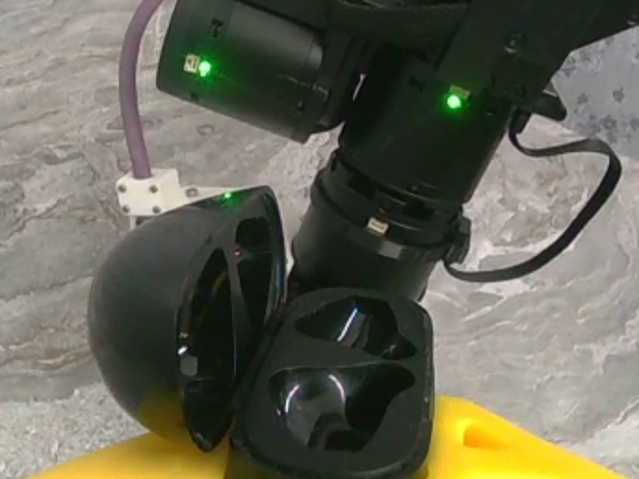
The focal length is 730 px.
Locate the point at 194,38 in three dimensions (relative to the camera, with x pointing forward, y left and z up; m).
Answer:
(0.238, 0.042, 0.067)

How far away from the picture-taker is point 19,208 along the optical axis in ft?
1.42

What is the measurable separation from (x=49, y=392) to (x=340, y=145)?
0.19 m

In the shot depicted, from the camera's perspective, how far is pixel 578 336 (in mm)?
454

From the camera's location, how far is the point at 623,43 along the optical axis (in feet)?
2.14

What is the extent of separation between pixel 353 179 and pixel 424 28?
70 mm

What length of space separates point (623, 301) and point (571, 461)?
1.467 ft

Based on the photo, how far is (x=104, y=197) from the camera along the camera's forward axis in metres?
0.46

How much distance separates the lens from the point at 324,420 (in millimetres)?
82

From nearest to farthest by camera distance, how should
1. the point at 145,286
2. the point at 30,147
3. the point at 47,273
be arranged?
the point at 145,286
the point at 47,273
the point at 30,147

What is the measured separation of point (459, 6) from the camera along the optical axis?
20.9cm

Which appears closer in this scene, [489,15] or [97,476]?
[97,476]

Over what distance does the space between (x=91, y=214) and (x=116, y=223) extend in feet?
0.06

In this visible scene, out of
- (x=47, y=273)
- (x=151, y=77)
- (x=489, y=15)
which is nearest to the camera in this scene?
(x=489, y=15)

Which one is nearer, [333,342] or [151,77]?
[333,342]

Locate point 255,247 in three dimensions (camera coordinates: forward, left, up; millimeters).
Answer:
(95, 8, -1)

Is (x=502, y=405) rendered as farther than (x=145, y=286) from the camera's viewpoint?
Yes

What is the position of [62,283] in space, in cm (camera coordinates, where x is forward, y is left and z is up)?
(40.1, 14.1, -2.4)

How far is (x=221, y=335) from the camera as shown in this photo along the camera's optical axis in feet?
0.26

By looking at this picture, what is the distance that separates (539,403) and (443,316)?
7.3 cm

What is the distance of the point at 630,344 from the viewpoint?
460 millimetres

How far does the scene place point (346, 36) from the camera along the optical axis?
23.8 cm

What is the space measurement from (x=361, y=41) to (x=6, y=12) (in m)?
0.46
